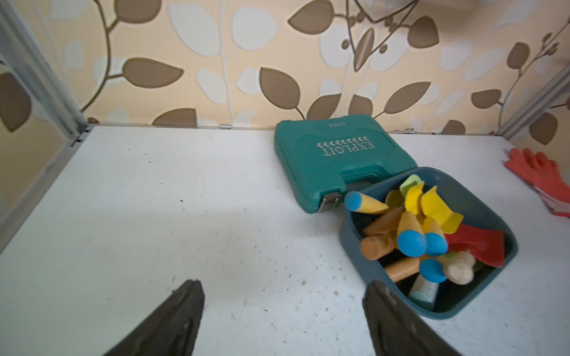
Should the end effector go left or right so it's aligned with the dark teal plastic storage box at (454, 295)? right
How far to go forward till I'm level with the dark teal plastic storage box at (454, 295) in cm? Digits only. 9.1
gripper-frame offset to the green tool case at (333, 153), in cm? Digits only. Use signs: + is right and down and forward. 9.1, 4.2, 28.6
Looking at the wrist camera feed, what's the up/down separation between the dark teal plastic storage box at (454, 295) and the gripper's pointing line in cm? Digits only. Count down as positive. 14.0
